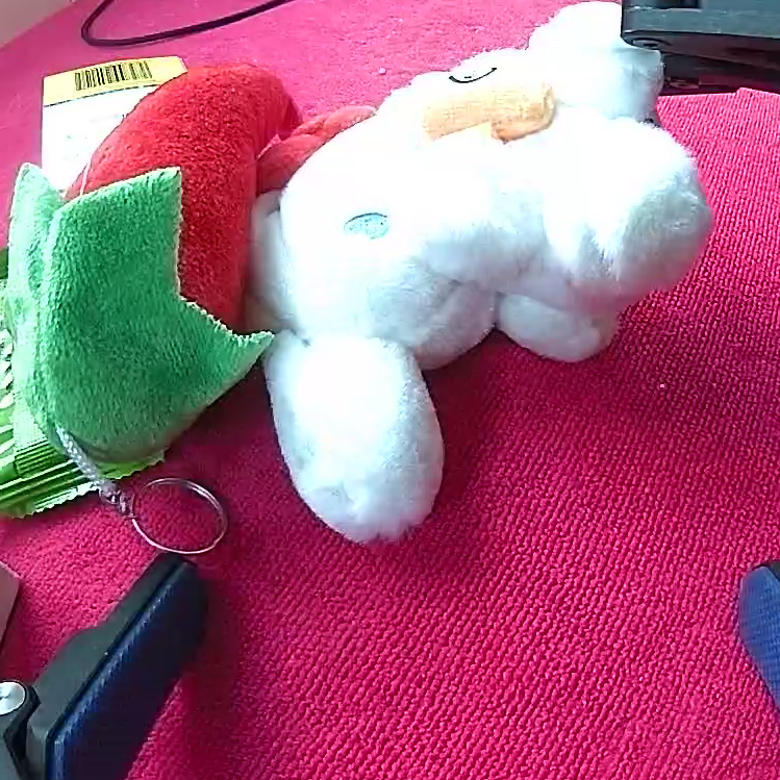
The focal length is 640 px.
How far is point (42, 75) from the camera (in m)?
0.259
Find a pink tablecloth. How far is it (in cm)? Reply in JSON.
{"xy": [533, 649], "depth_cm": 10.5}
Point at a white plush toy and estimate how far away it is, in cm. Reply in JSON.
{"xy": [470, 212], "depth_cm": 9.8}
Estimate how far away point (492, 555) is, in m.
0.115
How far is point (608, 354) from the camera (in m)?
0.143
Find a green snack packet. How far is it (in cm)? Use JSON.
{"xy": [7, 423], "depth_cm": 11.8}
